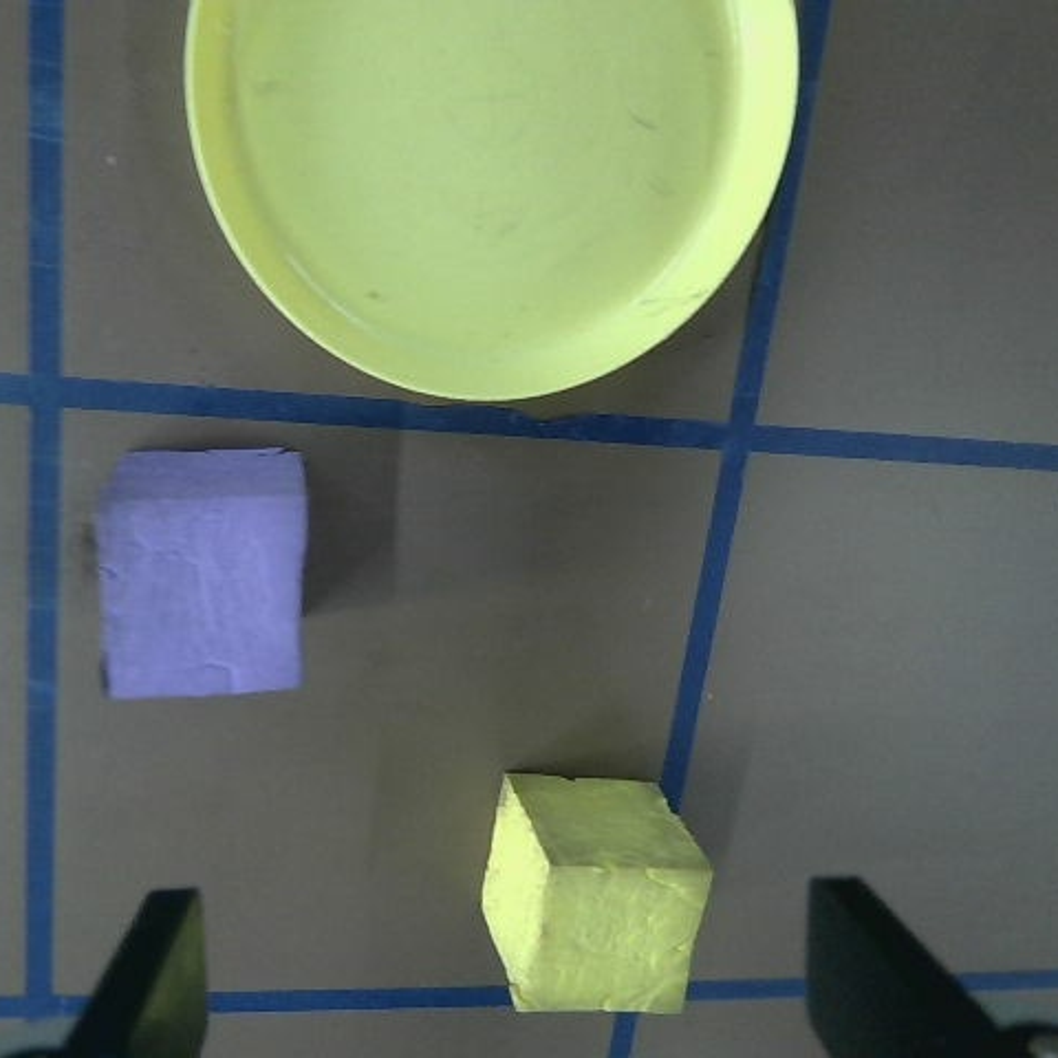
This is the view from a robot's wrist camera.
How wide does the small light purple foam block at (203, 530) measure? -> My estimate is 5.6 cm.
